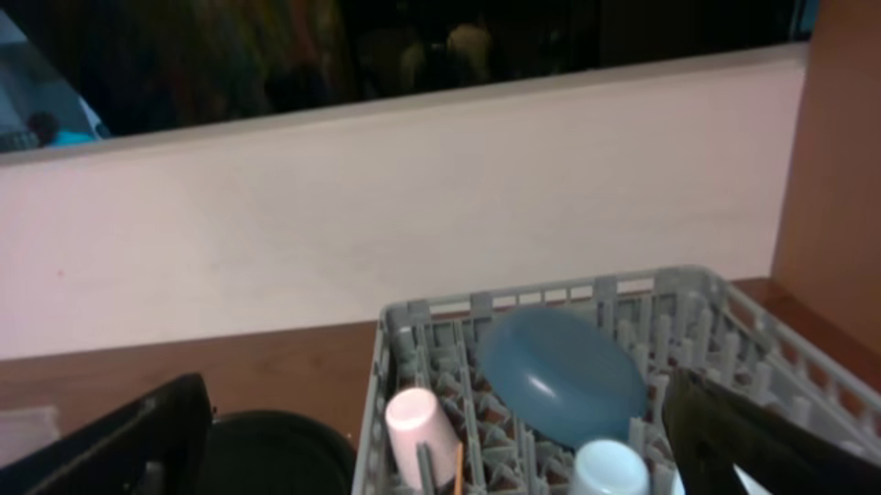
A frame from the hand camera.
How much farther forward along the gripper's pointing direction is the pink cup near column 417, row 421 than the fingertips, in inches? ~10.4 inches
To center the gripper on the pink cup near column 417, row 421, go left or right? left
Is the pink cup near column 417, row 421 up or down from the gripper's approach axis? down
